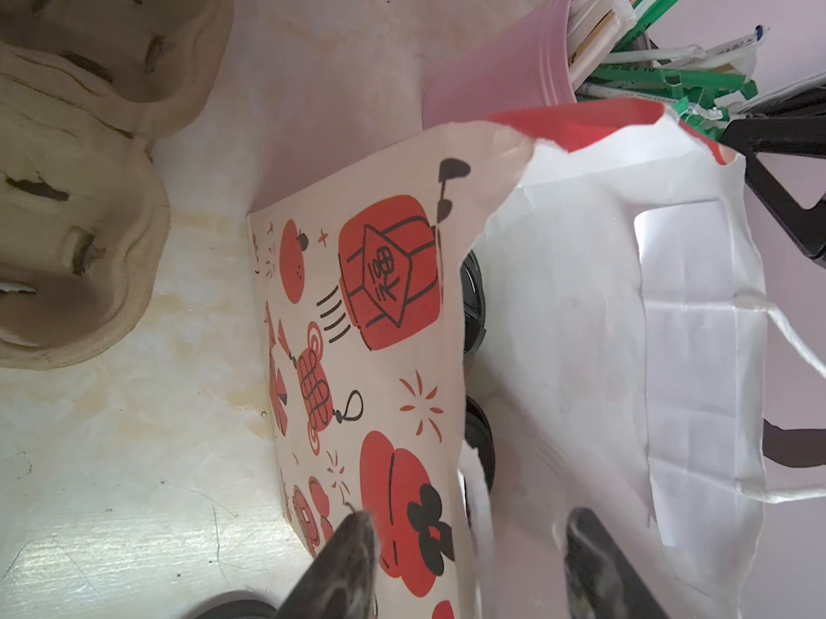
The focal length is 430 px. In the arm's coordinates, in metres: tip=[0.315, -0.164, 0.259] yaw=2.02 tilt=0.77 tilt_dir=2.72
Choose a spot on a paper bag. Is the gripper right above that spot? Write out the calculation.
Paper bag: at (618, 365)
Spot straight below the gripper: (447, 530)
Offset right in the image ~ 0.138 m
Offset up in the image ~ 0.017 m
Image right, in the arm's axes = (cos(yaw), sin(yaw)) = (cos(2.02), sin(2.02)) = (-0.434, 0.901)
Image up, in the arm's axes = (-sin(yaw), cos(yaw)) = (-0.901, -0.434)
Move = offset right * image right + offset up * image up = 0.138 * (-0.434, 0.901) + 0.017 * (-0.901, -0.434) = (-0.075, 0.117) m
Target = tip + move = (0.315, -0.164) + (-0.075, 0.117) = (0.240, -0.047) m
Length of the move = sqrt((-0.075)**2 + 0.117**2) = 0.139 m
Lined up (within 0.02 m)? 0.139 >= 0.02, so no
